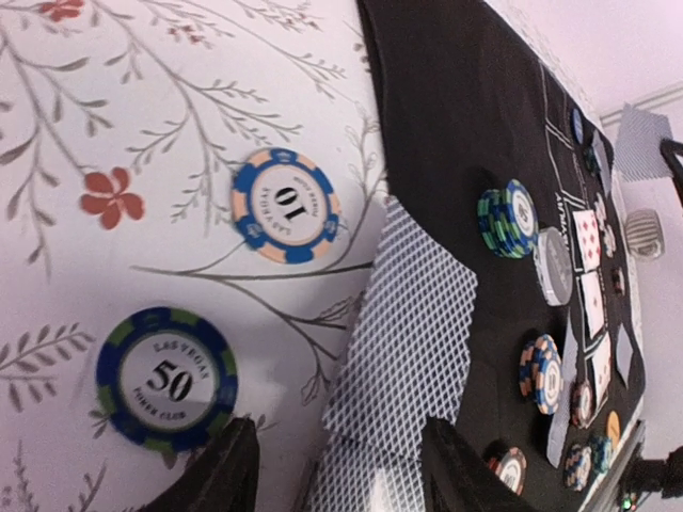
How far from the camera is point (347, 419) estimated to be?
0.368 feet

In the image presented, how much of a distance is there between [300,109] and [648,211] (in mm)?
725

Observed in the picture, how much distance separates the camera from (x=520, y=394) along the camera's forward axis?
0.188 meters

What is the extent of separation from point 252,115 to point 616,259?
0.550 metres

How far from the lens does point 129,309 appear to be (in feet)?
0.277

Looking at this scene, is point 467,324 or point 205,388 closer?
point 205,388

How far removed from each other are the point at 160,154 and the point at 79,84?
0.120 ft

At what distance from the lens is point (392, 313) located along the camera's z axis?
130 mm

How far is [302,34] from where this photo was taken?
142 millimetres

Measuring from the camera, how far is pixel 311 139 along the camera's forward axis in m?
0.133

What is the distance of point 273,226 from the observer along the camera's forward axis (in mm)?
114

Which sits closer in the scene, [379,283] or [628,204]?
[379,283]

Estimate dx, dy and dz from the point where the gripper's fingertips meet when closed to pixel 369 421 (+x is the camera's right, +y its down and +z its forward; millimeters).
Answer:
(10, 7, 22)

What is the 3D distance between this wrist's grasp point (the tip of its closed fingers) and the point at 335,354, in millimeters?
32

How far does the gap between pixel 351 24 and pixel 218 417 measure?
185 mm

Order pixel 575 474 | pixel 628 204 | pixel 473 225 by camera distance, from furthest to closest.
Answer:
pixel 628 204 > pixel 575 474 > pixel 473 225

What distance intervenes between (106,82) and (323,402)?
12.5cm

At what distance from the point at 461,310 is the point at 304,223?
8.1 centimetres

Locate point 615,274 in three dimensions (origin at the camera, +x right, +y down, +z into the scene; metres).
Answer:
(0.387, 0.032, 0.407)

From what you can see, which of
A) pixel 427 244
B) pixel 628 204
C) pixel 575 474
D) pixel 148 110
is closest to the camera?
pixel 148 110

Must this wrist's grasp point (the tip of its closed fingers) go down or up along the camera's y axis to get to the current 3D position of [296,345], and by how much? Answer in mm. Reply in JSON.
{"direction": "up", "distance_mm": 22}

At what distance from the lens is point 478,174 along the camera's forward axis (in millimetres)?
199

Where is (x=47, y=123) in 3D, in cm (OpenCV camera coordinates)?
(-8.3, -3.7, 7.7)

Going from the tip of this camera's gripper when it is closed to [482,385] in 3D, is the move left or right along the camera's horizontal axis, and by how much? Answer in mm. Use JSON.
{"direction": "right", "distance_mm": 72}

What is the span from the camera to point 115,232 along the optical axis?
8.6cm

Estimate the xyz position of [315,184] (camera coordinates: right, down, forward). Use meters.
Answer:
(-0.008, -0.024, 0.128)

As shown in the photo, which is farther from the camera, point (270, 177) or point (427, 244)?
point (427, 244)
